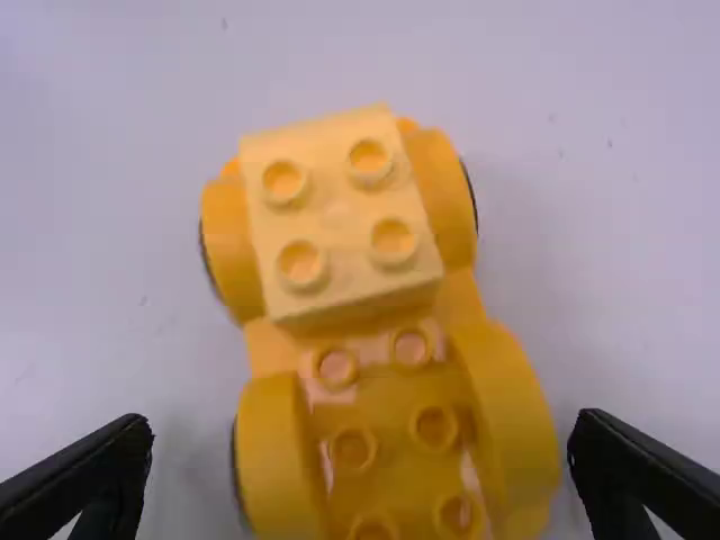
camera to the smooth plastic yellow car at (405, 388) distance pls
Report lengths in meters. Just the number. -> 0.086
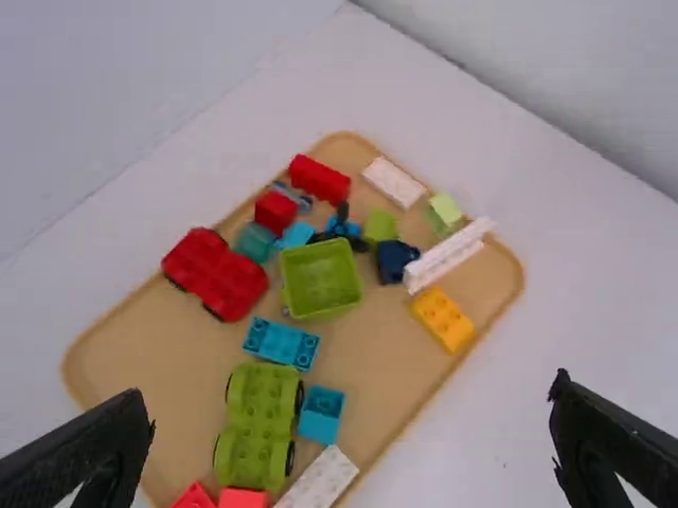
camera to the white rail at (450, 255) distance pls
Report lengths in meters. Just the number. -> 0.379
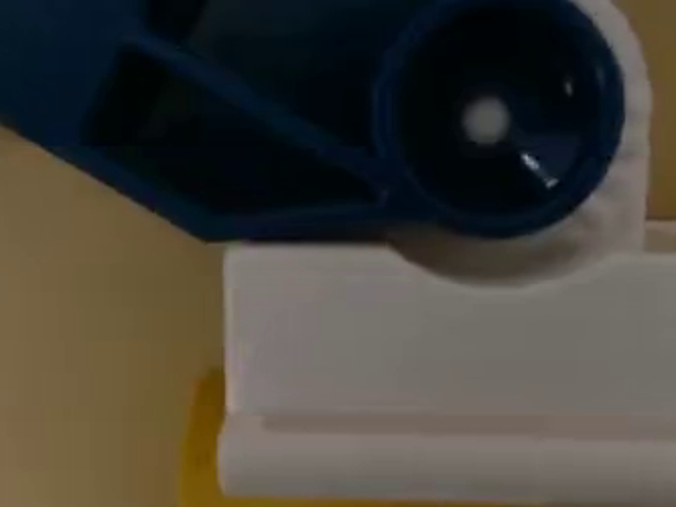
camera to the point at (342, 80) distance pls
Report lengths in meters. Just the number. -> 0.053
